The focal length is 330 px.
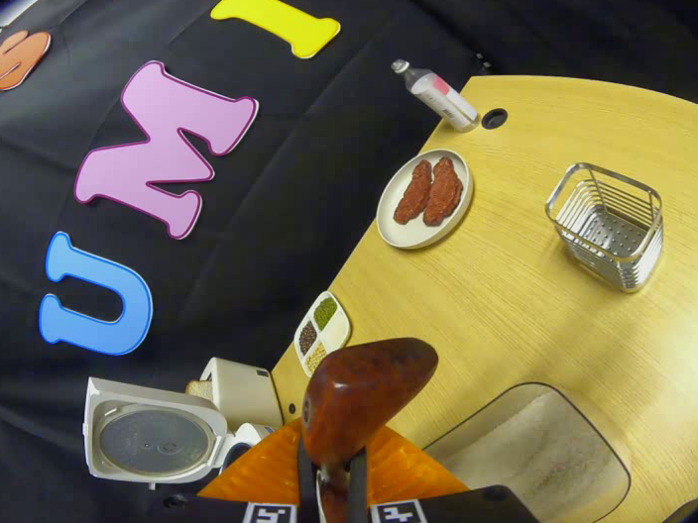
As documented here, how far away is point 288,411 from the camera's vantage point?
599 millimetres

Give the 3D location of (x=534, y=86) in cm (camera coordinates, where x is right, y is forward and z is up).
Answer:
(33.6, 41.0, 35.8)

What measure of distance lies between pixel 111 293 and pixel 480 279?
2.390 ft

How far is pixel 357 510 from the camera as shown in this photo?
0.06m

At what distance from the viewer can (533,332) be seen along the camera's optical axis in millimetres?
306

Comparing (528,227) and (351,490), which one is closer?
(351,490)

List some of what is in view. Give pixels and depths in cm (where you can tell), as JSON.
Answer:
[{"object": "plate", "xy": [407, 234], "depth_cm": 54.4}, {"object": "rice cooker", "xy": [178, 435], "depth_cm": 36.6}, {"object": "desk", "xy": [585, 311], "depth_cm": 26.4}, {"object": "chopstick holder", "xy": [610, 225]}, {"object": "wooden spoon", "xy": [362, 395], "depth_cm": 8.2}]

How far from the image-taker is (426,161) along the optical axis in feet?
1.82

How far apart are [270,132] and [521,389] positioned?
26.36 inches

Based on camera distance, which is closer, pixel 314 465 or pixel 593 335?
pixel 314 465

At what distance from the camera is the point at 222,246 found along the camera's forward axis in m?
0.65

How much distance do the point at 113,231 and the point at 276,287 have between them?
409mm

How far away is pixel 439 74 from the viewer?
0.70 m

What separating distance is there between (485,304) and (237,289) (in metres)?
0.54

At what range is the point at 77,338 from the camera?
54.2cm

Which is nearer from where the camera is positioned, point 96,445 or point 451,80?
point 96,445

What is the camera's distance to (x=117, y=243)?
54.6cm

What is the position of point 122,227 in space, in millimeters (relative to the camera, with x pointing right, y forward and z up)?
(-472, 542, 90)
